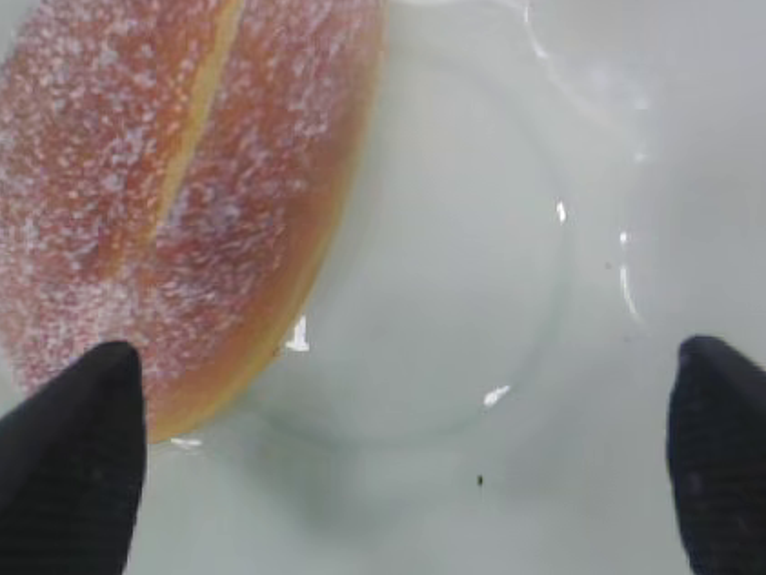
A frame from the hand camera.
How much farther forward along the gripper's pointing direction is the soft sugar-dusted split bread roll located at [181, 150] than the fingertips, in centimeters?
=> Still 4.0 cm.
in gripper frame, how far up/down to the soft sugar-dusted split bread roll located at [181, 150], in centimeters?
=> Move 2.1 cm up.
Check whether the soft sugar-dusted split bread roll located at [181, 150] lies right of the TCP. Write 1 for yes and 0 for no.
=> 0
